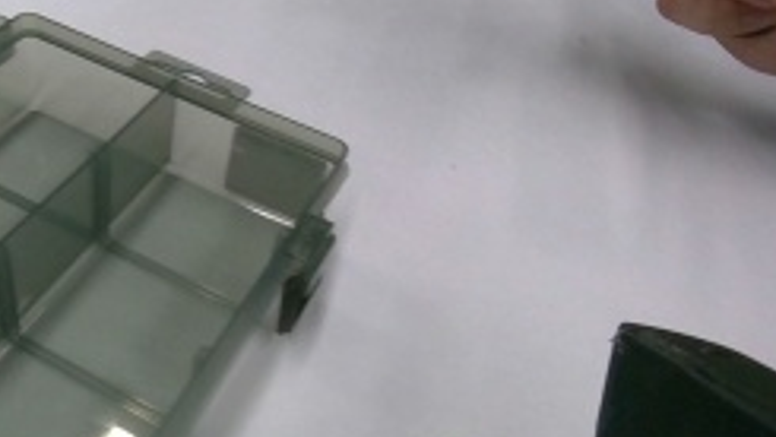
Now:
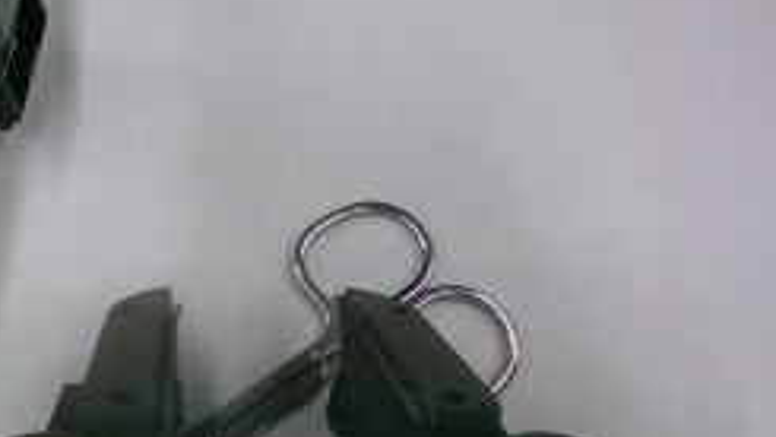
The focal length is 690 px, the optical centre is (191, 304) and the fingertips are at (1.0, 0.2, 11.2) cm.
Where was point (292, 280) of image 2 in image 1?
out of view
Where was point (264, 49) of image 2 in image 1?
[436, 342]
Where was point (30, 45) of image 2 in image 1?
[309, 296]
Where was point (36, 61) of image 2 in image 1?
[307, 304]
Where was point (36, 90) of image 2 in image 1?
[302, 319]
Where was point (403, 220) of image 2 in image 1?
out of view
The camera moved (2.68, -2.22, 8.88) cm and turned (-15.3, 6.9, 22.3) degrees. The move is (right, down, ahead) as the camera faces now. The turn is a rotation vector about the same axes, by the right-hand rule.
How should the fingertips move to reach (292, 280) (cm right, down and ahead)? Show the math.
Match in image 1: out of view, so can't triangulate
Depth by eye ~ 12.2 cm
Right of the camera = (x - centre x) * depth / focal length = (292 - 191) * 12.2 / 690 = 1.8 cm
Down from the camera = (y - centre y) * depth / focal length = (280 - 304) * 12.2 / 690 = -0.4 cm
From the fingertips = (right, down, depth) - fingertips = (1.8, -0.4, 12.2) - (1.0, 0.2, 11.2) = (0.8, -0.6, 1.0) cm
Would closing now pinch that exact spot? maybe
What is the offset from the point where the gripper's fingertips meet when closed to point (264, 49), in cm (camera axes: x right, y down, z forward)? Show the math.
Match in image 1: (436, 342)
Lens distortion: small
Corrected for the turn = (436, 342) rotated by (15.3, -6.9, -22.3) degrees = (315, 80)
Disparity in x = 315 - 264 = 51 px
Pixels from centre = 315 - 191 = 124 px
Depth = (focal length * move right - pixels from centre * move ahead) / disparity = (690 * 2.68 - 124 * 8.88) / 51 = (1849.2 - 1101.12) / 51 = 748.08 / 51 = 14.7 cm
Right of the camera = (x - centre x) * depth / focal length = (264 - 191) * 14.7 / 690 = 1.6 cm
Down from the camera = (y - centre y) * depth / focal length = (49 - 304) * 14.7 / 690 = -5.4 cm
From the fingertips = (right, down, depth) - fingertips = (1.6, -5.4, 14.7) - (1.0, 0.2, 11.2) = (0.6, -5.6, 3.5) cm
Would closing now pinch that exact spot? no
